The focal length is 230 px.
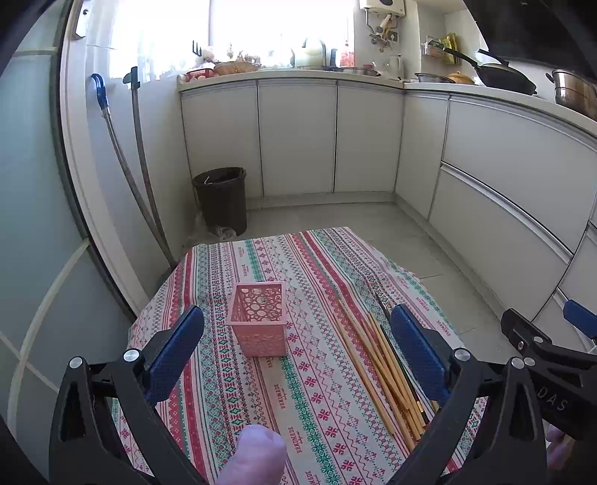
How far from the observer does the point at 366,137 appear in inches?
44.87

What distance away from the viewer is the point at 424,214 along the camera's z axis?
1071mm

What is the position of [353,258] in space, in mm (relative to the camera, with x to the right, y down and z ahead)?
(128, 34, 525)

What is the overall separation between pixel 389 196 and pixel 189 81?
1370mm

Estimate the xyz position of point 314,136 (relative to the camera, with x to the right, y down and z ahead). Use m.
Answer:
(0.082, -0.559, 1.112)

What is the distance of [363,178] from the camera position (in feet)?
4.22

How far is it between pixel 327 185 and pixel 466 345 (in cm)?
106.8

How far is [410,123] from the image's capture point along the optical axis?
1030mm

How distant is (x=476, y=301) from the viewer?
69.5 centimetres

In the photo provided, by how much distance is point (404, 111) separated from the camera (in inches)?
41.39

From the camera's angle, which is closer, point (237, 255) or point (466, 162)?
point (237, 255)

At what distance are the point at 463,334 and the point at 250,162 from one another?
1.24 meters

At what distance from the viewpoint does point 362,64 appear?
50.45 inches

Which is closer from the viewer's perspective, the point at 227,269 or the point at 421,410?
the point at 421,410

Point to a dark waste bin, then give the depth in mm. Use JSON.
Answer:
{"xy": [222, 200], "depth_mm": 959}

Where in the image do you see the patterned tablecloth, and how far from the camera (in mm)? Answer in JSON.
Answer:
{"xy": [306, 392], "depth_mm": 280}

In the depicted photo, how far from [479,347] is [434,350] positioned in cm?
78.5

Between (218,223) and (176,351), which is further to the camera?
(218,223)

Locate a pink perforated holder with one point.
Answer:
(258, 321)

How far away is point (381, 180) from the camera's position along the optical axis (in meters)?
1.30
